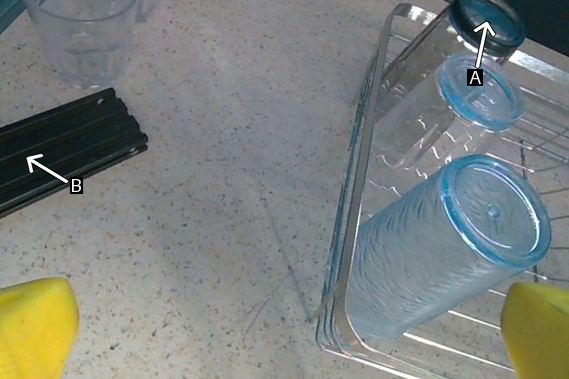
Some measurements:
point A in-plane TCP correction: 14.6 centimeters to the right, 1.2 centimeters up
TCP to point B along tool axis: 20.4 centimeters
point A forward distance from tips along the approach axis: 25.8 centimeters
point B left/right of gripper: left
